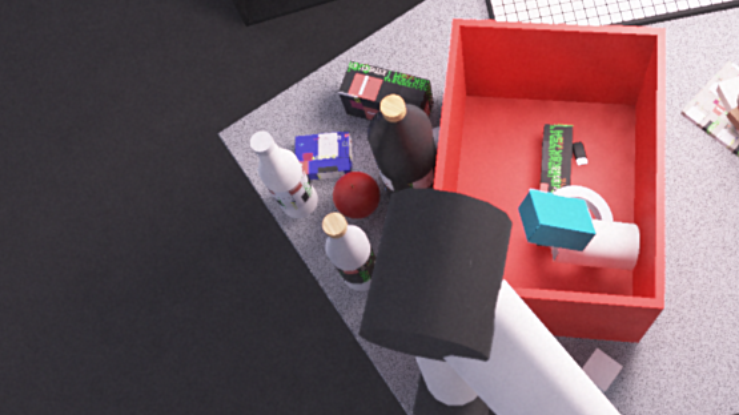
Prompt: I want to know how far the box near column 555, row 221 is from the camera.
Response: 1.1 m

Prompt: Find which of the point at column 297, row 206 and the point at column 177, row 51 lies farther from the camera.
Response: the point at column 177, row 51

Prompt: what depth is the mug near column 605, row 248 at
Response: 1.1 m

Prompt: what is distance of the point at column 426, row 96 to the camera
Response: 1.3 m

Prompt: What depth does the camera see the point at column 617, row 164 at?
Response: 1.3 m

